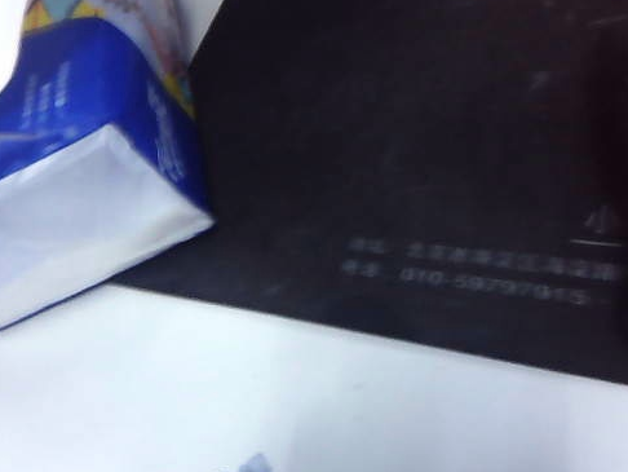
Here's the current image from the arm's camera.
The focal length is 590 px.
Prompt: How far does the camera sit from the spot at pixel (x=322, y=10)?
Response: 23.6 cm

Prompt: How far does the camera sit from the spot at pixel (x=467, y=3)?
Response: 21.1 cm

Prompt: How far does the camera sit from the spot at pixel (x=35, y=356)?
Response: 19.9 cm

Prompt: How far does the camera sit from the spot at pixel (x=527, y=233)?
Response: 15.8 cm

Prompt: How far does the camera sit from the spot at pixel (x=620, y=25)?
Response: 18.2 cm

Prompt: How far does the camera sit from the spot at pixel (x=216, y=44)?
Response: 25.0 cm

Prompt: What distance is the spot at pixel (x=461, y=432) from the camera at?
Response: 14.1 cm

Prompt: Straight-line distance, the spot at pixel (x=35, y=356) to the spot at pixel (x=461, y=432)?
Response: 14.4 cm

